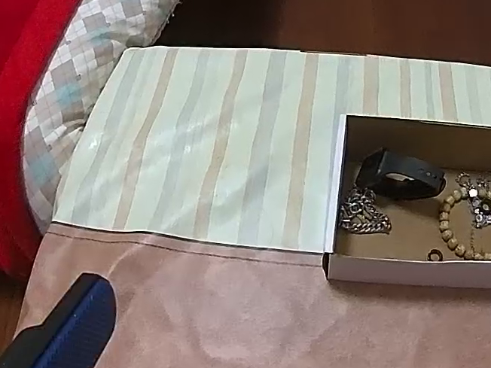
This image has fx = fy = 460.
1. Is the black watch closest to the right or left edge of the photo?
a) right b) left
a
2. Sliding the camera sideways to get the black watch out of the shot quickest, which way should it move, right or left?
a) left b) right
a
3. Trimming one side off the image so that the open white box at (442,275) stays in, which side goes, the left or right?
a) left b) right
a
